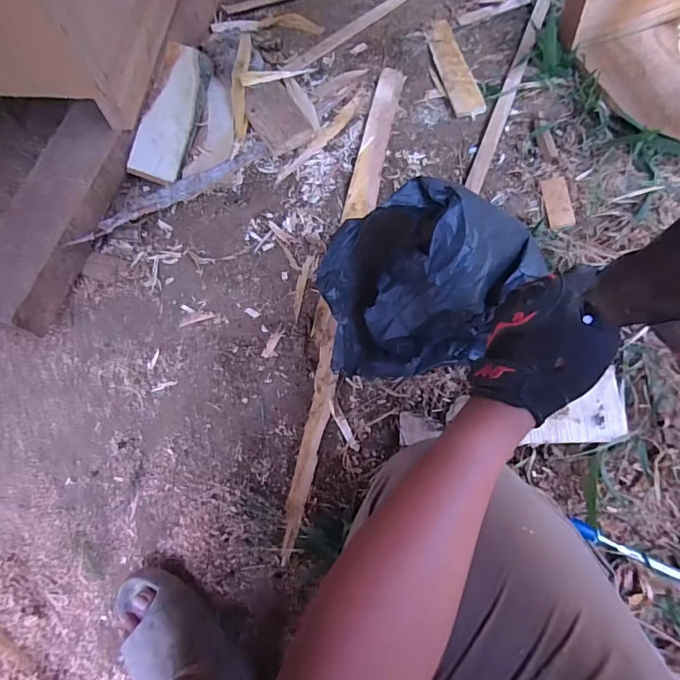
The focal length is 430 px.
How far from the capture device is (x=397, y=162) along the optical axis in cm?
75.7

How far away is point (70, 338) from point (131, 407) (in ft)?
0.502

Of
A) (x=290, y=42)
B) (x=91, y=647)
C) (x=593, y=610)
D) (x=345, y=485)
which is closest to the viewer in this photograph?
(x=593, y=610)

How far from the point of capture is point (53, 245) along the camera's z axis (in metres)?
0.647

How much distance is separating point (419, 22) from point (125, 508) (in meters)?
1.070

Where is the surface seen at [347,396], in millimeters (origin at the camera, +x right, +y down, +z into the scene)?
(11, 82, 620)

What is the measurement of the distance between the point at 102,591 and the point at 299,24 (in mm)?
1123

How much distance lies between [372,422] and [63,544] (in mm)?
543

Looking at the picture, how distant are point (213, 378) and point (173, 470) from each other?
6.10 inches

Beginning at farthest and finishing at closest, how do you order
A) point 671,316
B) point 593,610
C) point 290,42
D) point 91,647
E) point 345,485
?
point 290,42
point 91,647
point 345,485
point 593,610
point 671,316

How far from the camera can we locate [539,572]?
39.1 cm

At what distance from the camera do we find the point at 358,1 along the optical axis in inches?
37.01

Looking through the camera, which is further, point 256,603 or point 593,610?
point 256,603

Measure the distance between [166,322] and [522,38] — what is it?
0.858 metres

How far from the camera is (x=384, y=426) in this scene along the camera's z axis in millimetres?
599

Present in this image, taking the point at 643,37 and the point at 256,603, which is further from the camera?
the point at 643,37

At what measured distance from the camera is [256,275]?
0.702 metres

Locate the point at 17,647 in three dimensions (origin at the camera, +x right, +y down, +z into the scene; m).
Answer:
(-0.492, 0.469, 0.655)

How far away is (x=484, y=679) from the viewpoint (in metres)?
0.361

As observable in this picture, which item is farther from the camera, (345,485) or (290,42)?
(290,42)

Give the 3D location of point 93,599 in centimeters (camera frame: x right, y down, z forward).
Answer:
(-39.1, 41.1, 68.1)

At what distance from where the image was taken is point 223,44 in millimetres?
831

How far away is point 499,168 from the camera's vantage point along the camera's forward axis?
2.371 feet
